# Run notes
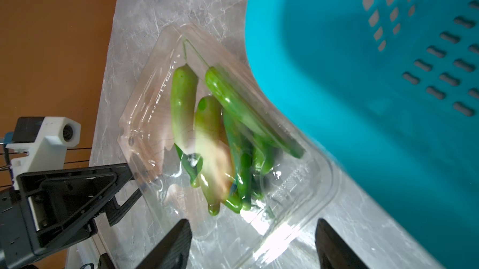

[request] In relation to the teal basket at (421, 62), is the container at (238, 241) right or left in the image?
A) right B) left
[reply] B
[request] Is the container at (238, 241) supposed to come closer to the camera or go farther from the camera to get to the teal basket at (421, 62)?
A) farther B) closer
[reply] B
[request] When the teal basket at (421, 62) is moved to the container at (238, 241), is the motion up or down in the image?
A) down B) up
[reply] A
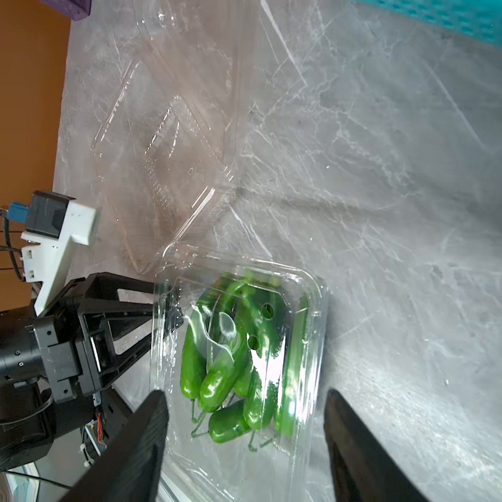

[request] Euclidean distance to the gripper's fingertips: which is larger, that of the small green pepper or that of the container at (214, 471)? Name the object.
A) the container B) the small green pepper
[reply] A
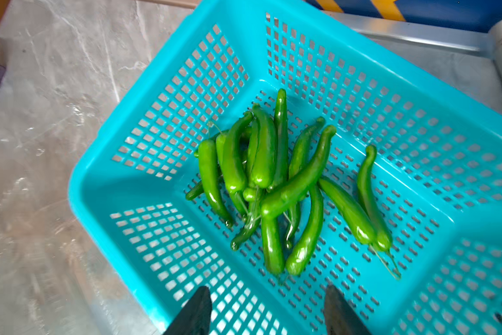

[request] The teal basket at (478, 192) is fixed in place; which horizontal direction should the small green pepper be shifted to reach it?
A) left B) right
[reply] B
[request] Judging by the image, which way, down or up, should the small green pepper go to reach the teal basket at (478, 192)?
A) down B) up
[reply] B
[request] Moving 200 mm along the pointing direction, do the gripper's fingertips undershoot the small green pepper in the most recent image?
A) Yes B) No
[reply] B
